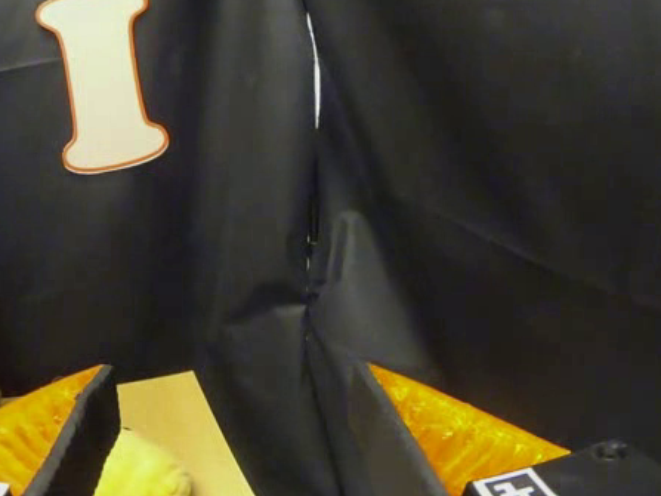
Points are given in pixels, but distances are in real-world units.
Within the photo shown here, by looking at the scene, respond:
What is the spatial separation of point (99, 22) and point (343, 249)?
549 mm

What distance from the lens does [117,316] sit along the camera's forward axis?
28.36 inches

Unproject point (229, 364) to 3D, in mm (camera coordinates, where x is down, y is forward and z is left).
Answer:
(252, 861, 178)

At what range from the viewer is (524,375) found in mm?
527

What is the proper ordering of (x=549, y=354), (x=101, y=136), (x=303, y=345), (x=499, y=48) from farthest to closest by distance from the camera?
(x=303, y=345), (x=101, y=136), (x=549, y=354), (x=499, y=48)

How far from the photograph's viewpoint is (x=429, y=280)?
648 mm

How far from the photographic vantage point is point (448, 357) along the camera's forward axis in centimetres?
66.3

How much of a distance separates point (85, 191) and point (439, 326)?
0.56 meters

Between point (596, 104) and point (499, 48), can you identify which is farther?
point (499, 48)

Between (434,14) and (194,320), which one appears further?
(194,320)

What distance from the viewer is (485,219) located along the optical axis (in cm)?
51.6

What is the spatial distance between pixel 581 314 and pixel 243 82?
0.60 m

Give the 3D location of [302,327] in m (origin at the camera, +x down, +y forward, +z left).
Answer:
(0.164, 0.855, 0.046)

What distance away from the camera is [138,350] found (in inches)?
30.10

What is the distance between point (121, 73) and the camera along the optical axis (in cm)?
59.0

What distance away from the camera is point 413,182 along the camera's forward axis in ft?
1.99

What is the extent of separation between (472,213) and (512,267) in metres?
0.08

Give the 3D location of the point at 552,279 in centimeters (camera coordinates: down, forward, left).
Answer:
(4.3, 45.2, -22.7)

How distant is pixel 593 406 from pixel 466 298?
0.23 metres

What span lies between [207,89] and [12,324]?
0.53 metres

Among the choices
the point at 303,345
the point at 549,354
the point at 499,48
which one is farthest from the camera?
the point at 303,345

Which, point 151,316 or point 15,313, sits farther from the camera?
point 151,316

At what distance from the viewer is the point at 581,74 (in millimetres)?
338
